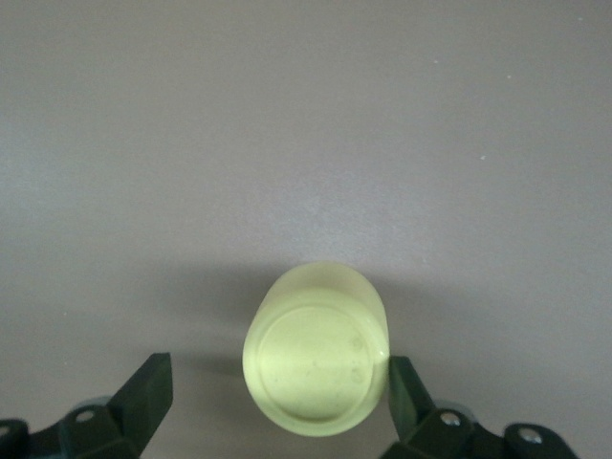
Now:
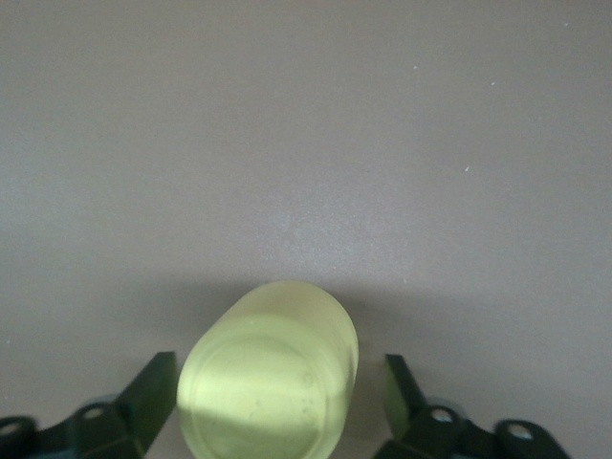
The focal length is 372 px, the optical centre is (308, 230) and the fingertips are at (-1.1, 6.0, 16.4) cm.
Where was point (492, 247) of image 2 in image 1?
[505, 229]
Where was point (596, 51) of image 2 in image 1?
[608, 44]
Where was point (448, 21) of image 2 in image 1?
[468, 16]
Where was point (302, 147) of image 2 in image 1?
[330, 137]
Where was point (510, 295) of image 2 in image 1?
[520, 273]
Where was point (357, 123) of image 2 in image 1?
[381, 115]
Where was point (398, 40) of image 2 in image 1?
[420, 35]
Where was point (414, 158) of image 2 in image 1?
[434, 147]
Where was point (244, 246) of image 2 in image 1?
[276, 228]
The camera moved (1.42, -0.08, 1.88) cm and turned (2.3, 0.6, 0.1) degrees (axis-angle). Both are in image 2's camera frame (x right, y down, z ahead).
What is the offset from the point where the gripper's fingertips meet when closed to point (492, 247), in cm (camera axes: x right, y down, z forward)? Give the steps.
Match in image 1: (505, 229)
Lens distortion: small
With the camera's turn undone = (505, 229) rotated by (-2.3, -0.6, -0.1) degrees = (500, 244)
Parallax in x = 500 - 492 = 8 px, too small to triangulate
Depth by eye: about 20.0 cm
Right of the camera = (x - centre x) * depth / focal length = (492 - 308) * 20.0 / 372 = 9.9 cm
Down from the camera = (y - centre y) * depth / focal length = (247 - 230) * 20.0 / 372 = 0.9 cm
From the fingertips = (right, down, depth) - fingertips = (9.9, 0.9, 20.0) - (-1.1, 6.0, 16.4) = (11.0, -5.1, 3.6) cm
Would the fingertips close on that exact spot? no
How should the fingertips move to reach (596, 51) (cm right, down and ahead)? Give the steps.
Match in image 1: (608, 44)
Lens distortion: small, but the point shifts too little to triangulate reliably
Depth by eye: about 21.0 cm
Right of the camera: about 16.4 cm
Down from the camera: about -10.3 cm
From the fingertips = (right, down, depth) - fingertips = (16.4, -10.3, 21.0) - (-1.1, 6.0, 16.4) = (17.5, -16.3, 4.6) cm
Would the fingertips close on that exact spot? no
